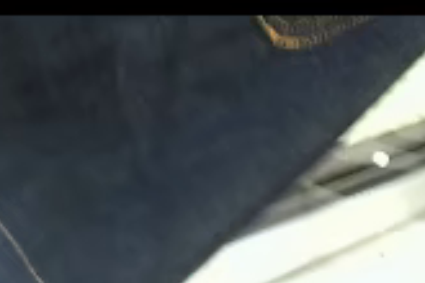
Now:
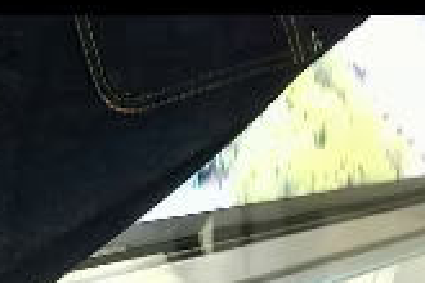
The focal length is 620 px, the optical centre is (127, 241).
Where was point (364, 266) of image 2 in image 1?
out of view
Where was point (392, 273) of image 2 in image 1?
out of view
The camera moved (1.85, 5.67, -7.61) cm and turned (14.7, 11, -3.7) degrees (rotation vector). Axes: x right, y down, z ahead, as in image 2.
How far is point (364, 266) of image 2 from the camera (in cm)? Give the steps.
In image 1: out of view, so can't triangulate
Estimated depth ≈ 51.6 cm
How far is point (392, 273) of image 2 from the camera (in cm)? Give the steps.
In image 1: out of view, so can't triangulate
Estimated depth ≈ 54.3 cm
